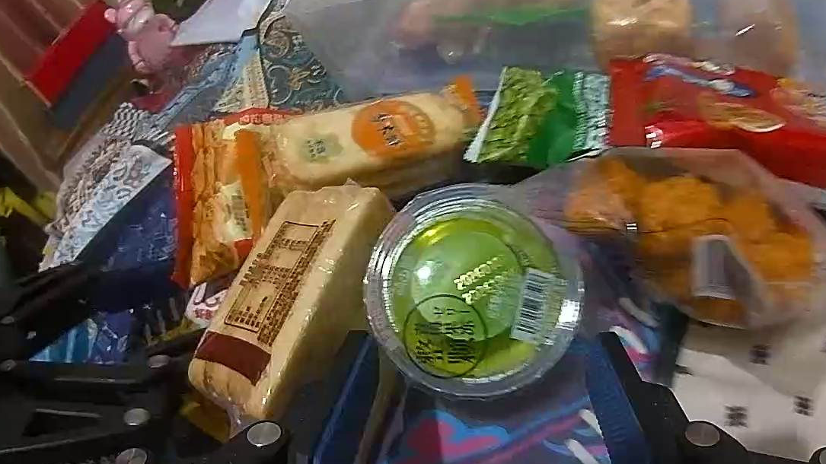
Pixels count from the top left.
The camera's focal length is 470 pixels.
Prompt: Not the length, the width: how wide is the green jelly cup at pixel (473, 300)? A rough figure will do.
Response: around 2 inches

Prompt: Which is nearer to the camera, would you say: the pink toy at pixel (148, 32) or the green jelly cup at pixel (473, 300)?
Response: the green jelly cup

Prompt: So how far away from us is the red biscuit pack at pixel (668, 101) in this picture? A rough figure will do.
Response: around 5 inches

